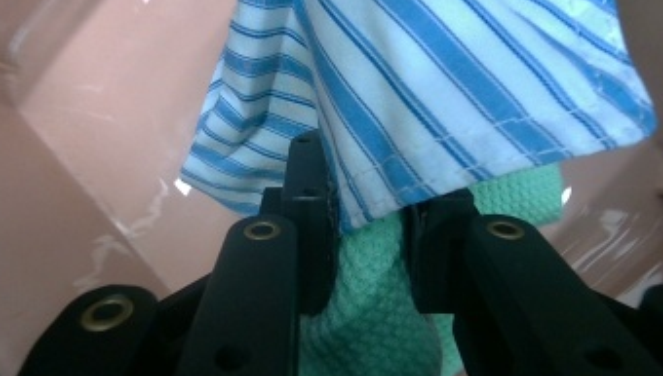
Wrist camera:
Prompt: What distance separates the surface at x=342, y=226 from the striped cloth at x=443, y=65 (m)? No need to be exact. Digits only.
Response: 0.04

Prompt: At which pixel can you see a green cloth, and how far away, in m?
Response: x=375, y=328, 0.08 metres

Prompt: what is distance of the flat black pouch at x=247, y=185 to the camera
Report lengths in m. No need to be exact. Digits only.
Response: Can't see any flat black pouch

